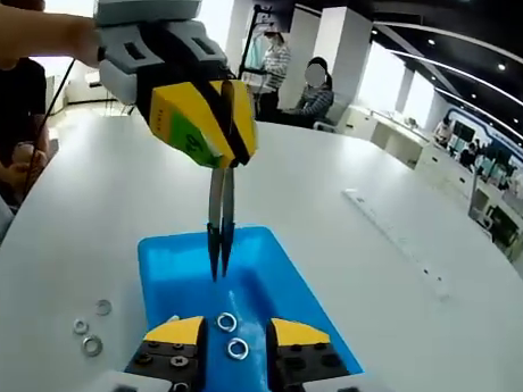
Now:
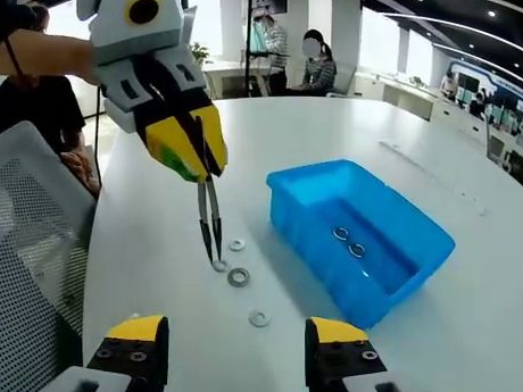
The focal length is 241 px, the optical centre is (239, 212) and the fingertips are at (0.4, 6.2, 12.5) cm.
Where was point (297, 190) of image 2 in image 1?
[176, 262]
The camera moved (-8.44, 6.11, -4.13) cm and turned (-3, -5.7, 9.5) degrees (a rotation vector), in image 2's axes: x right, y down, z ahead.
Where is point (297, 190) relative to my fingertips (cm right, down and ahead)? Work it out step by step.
Match in image 1: (176, 262)
Lens distortion: small
With the camera's turn undone = (176, 262) rotated by (3, 5.7, -9.5) degrees = (209, 256)
Shift in x = 209 - 297 = -88 px
Pixels from centre = 209 - 239 = -30 px
Depth = (focal length × move right - pixels from centre × move ahead) / shift = (241 × (-8.44) - (-30) × (-4.13)) / (-88) = (-2034.04 - 123.9) / (-88) = -2157.94 / (-88) = 24.5 cm
Right of the camera = (x - centre x) × depth / focal length = (297 - 239) × 24.5 / 241 = 5.9 cm
Down from the camera = (y - centre y) × depth / focal length = (190 - 212) × 24.5 / 241 = -2.2 cm
Offset = (right, down, depth) - fingertips = (5.9, -2.2, 24.5) - (0.4, 6.2, 12.5) = (5.5, -8.4, 12.0) cm
Between the fingers? no
